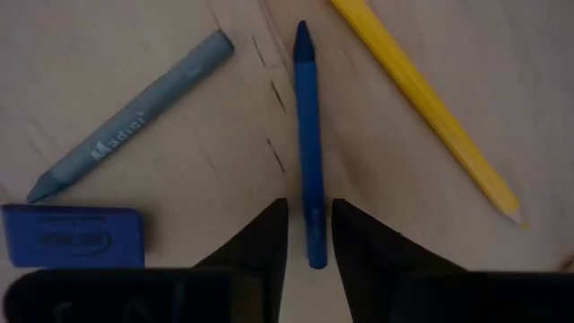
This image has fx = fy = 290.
To tow the grey crayon seen at (130, 117) farther from the yellow pencil seen at (421, 102), which way should the robot drag it, right or left?
left
If this photo were flipped horizontally, left to right, would the grey crayon seen at (130, 117) be on the right or left side of the blue crayon seen at (308, 135)?
right
If the gripper drifted off the yellow pencil seen at (421, 102) and ended up over the blue crayon seen at (308, 135), which way did it drift, left or right?
left
In a 180-degree rotated copy of this photo, is the gripper to the left of the blue eraser seen at (73, 235)?
yes
